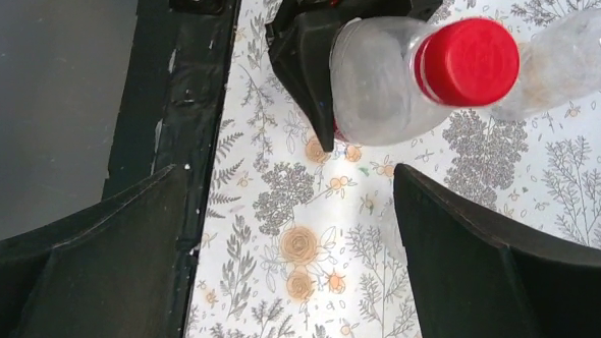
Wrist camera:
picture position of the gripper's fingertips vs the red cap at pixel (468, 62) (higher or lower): lower
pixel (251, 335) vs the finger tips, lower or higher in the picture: lower
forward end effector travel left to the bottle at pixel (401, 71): 0.043 m
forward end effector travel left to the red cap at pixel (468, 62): 0.021 m
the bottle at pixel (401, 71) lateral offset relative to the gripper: 0.047 m right
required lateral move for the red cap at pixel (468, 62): right
